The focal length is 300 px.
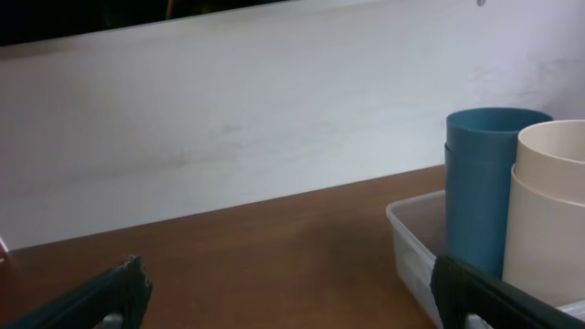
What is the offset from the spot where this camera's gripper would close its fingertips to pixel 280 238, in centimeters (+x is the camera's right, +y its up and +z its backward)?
(-2.2, -9.3, -42.3)

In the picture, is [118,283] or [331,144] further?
[331,144]

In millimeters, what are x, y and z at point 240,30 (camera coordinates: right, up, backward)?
(-97, 249, -548)

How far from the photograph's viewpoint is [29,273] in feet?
1.76

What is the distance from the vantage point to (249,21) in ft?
1.79

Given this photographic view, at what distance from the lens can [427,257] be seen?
0.946 feet

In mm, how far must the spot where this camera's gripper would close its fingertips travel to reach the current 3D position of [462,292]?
49

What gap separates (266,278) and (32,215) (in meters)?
0.54

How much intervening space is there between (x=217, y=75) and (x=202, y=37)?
0.230 feet

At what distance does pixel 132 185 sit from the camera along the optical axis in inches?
24.25

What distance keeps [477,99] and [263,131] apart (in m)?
0.47

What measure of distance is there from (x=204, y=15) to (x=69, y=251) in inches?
21.01

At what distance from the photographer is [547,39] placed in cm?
62.1

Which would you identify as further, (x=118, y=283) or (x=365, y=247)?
(x=365, y=247)

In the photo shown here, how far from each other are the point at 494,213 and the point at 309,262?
252 mm

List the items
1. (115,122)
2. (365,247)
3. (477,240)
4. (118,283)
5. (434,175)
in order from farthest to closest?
(434,175) → (115,122) → (365,247) → (477,240) → (118,283)

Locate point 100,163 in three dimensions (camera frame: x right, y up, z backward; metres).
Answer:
(-0.390, 0.004, -0.594)

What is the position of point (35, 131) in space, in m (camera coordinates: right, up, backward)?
(-0.493, 0.065, -0.560)

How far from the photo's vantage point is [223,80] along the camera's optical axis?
572mm

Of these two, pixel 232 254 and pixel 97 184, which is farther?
pixel 97 184

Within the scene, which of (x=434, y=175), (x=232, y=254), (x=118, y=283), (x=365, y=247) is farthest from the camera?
(x=434, y=175)

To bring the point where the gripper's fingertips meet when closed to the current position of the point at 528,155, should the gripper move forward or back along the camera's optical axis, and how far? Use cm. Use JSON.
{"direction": "forward", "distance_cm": 12.9}

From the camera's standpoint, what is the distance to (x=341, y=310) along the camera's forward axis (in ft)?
1.17

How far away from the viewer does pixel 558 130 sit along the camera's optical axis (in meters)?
0.25

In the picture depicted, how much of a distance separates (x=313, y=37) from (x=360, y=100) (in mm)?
160

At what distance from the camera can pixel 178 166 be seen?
616 millimetres

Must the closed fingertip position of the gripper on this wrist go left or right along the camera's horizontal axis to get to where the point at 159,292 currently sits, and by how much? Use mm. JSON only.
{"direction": "left", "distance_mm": 197}
